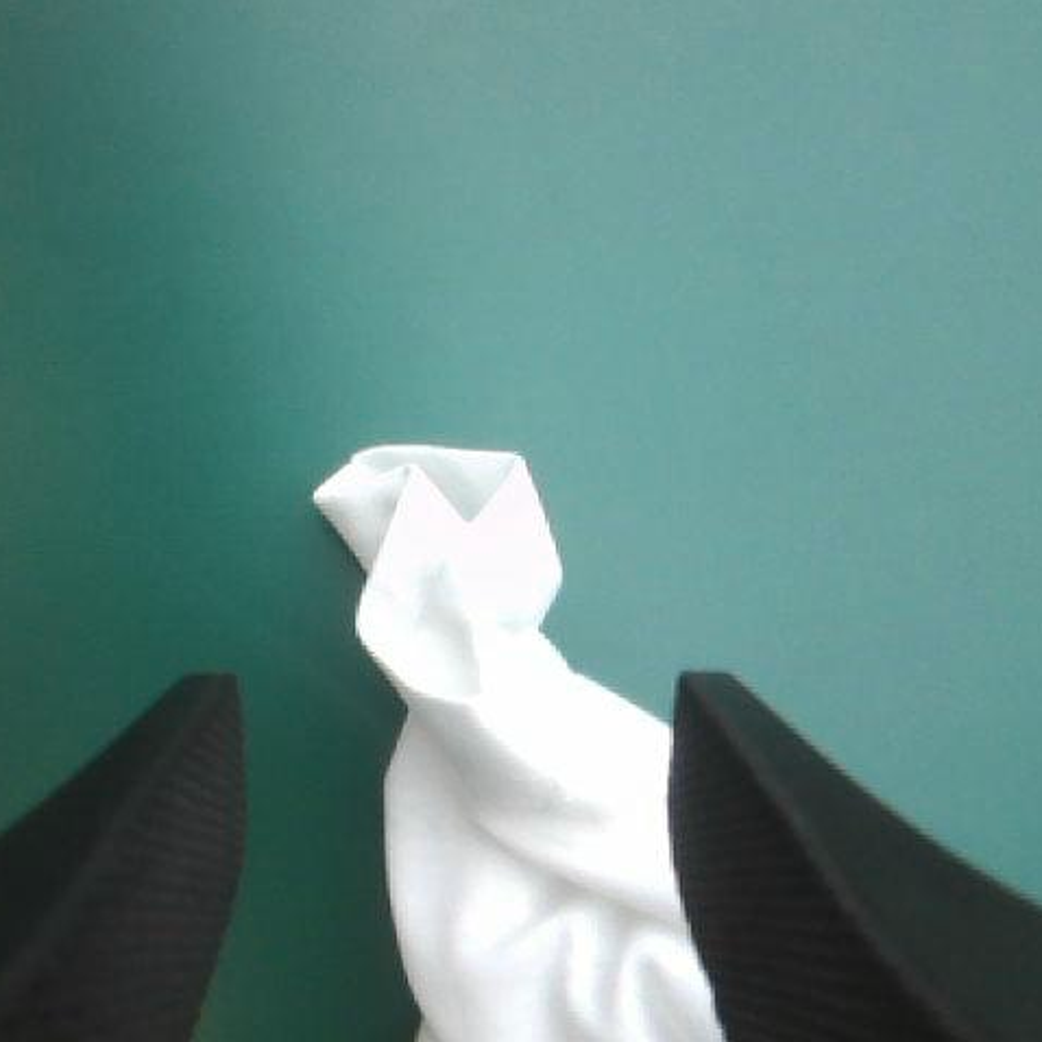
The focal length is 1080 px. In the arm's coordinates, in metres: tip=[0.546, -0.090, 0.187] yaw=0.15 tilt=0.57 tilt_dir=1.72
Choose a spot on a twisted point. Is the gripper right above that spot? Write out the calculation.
Twisted point: at (443, 530)
Spot straight below the gripper: (465, 728)
Gap right in the image ≈ -0.003 m
Gap up in the image ≈ 0.036 m
Image right, in the arm's axes = (cos(yaw), sin(yaw)) = (cos(0.15), sin(0.15)) = (0.989, 0.149)
Image up, in the arm's axes = (-sin(yaw), cos(yaw)) = (-0.149, 0.989)
Move = gap right * image right + gap up * image up = -0.003 * (0.989, 0.149) + 0.036 * (-0.149, 0.989) = (-0.008, 0.035) m
New position = tip + move = (0.546, -0.090) + (-0.008, 0.035) = (0.538, -0.055) m
Length of the move = sqrt((-0.008)^2 + 0.035^2) = 0.036 m
Lined up (within 0.02 m)? 0.036 >= 0.02, so no
